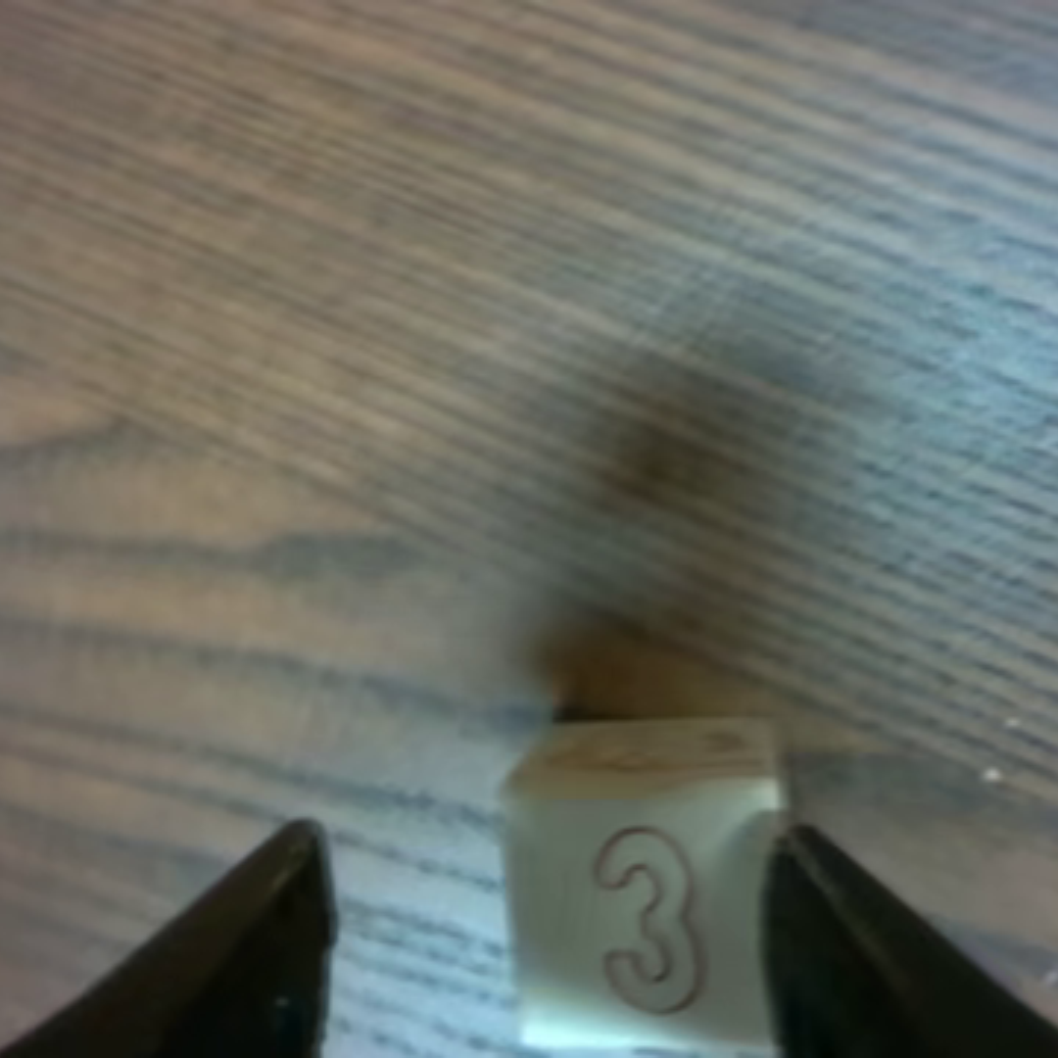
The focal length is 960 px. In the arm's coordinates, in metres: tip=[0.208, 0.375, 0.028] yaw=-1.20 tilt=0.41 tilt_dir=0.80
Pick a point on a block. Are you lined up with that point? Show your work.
Block: pixel (648, 803)
Going straight down, the gripper lands at: (547, 864)
Gap right in the picture ≈ 0.010 m
Gap up in the picture ≈ 0.007 m
Picture right, in the arm's axes = (cos(yaw), sin(yaw)) = (cos(-1.20), sin(-1.20)) = (0.362, -0.932)
Picture up, in the arm's axes = (-sin(yaw), cos(yaw)) = (0.932, 0.362)
Move = gap right × picture right + gap up × picture up = 0.010 × (0.362, -0.932) + 0.007 × (0.932, 0.362) = (0.010, -0.007) m
New position = tip + move = (0.208, 0.375) + (0.010, -0.007) = (0.218, 0.368) m
Distance to move = √(0.010² + (-0.007)²) = 0.012 m
Lined up (within 0.02 m)? 0.012 < 0.02, so yes
